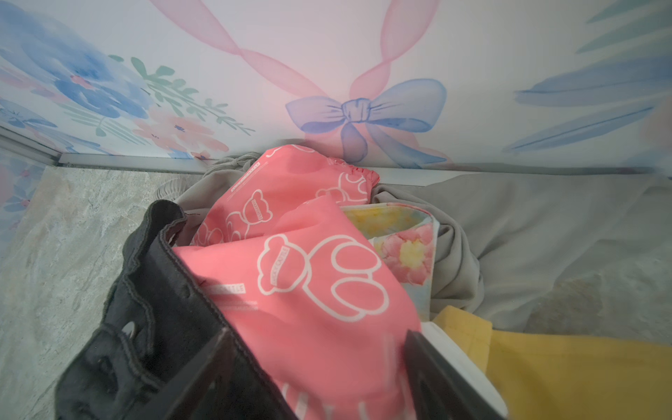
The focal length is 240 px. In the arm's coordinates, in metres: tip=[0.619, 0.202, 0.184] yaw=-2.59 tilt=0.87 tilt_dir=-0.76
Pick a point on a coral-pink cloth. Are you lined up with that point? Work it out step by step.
Coral-pink cloth: at (302, 286)
Spot straight below the gripper: (319, 342)
Gap right in the image ≈ -0.008 m
Gap up in the image ≈ 0.021 m
Image right, in the arm's axes = (cos(yaw), sin(yaw)) = (cos(-2.59), sin(-2.59)) = (-0.852, -0.524)
Image up, in the arm's axes = (-sin(yaw), cos(yaw)) = (0.524, -0.852)
Move = gap right * image right + gap up * image up = -0.008 * (-0.852, -0.524) + 0.021 * (0.524, -0.852) = (0.018, -0.014) m
Target = tip + move = (0.619, 0.202) + (0.018, -0.014) = (0.637, 0.188) m
Length of the move = sqrt(0.018^2 + (-0.014)^2) = 0.023 m
Lined up (within 0.02 m)? 0.023 >= 0.02, so no
